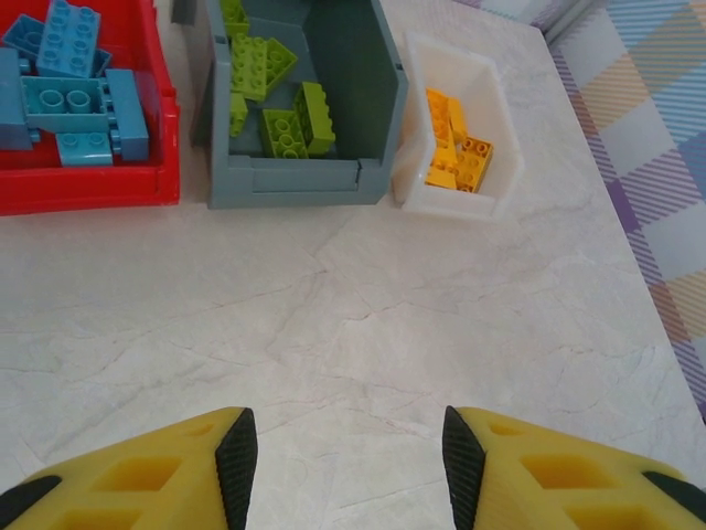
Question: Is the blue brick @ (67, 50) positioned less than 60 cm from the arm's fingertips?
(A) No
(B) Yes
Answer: (B)

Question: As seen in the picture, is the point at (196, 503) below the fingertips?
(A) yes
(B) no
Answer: (A)

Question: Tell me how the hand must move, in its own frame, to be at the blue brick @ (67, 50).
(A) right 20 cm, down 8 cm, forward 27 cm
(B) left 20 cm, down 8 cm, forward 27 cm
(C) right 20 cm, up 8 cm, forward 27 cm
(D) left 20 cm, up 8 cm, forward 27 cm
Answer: (D)

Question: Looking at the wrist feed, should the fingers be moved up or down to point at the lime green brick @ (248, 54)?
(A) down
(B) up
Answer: (B)

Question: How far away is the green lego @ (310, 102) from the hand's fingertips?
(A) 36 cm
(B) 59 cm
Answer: (A)

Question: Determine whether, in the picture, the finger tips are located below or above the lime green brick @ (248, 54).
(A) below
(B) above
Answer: (A)

